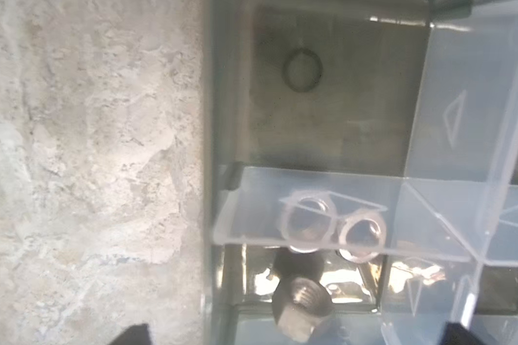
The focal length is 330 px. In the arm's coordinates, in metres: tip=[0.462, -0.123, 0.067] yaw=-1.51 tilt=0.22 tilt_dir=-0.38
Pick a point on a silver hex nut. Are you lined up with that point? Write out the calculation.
Silver hex nut: at (302, 308)
Spot straight below the gripper: (282, 241)
Gap right in the picture ≈ 0.008 m
Gap up in the picture ≈ -0.025 m
Picture right, in the arm's axes = (cos(yaw), sin(yaw)) = (cos(-1.51), sin(-1.51)) = (0.061, -0.998)
Picture up, in the arm's axes = (-sin(yaw), cos(yaw)) = (0.998, 0.061)
Move = gap right × picture right + gap up × picture up = 0.008 × (0.061, -0.998) + (-0.025) × (0.998, 0.061) = (-0.024, -0.010) m
Target = tip + move = (0.462, -0.123) + (-0.024, -0.010) = (0.438, -0.133) m
Length of the move = √((-0.024)² + (-0.010)²) = 0.026 m
Lined up (within 0.02 m)? 0.026 ≥ 0.02, so no
